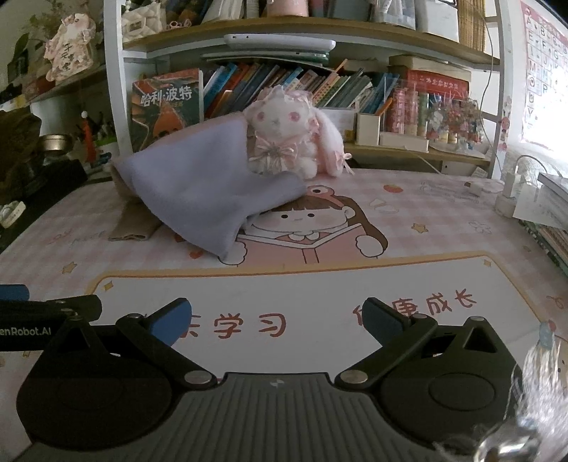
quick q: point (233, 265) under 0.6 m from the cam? yes
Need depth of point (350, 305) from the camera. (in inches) roughly 8.9 in
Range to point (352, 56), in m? roughly 0.553 m
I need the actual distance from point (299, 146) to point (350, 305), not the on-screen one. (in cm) roughly 31.7 cm
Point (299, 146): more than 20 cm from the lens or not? yes
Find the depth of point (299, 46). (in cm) roughly 41.3 cm
